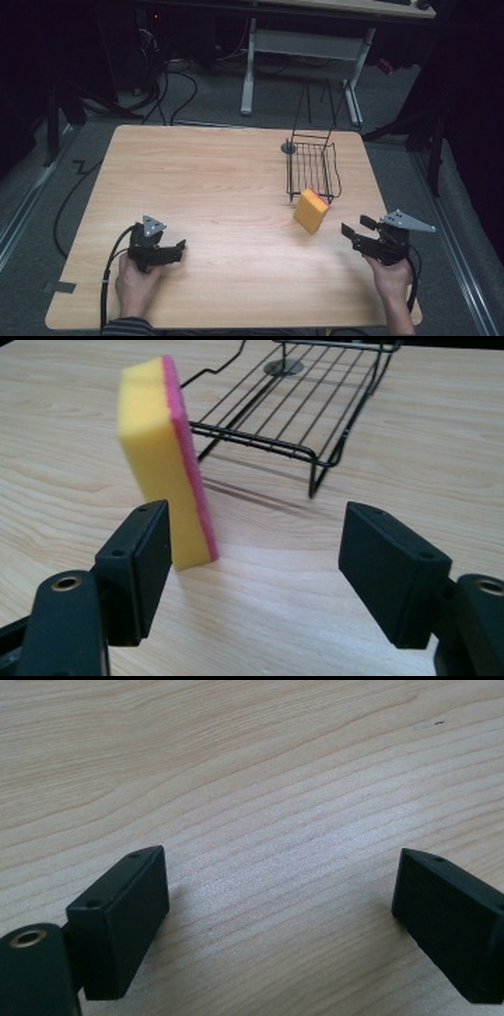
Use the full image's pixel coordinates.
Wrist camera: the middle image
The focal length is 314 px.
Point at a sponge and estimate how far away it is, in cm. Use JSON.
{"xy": [160, 454], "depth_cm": 13.9}
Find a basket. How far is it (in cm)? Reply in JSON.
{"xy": [300, 405], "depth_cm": 32.4}
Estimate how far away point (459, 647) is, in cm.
6.3
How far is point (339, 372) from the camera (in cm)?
36.1
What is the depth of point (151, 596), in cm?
8.1
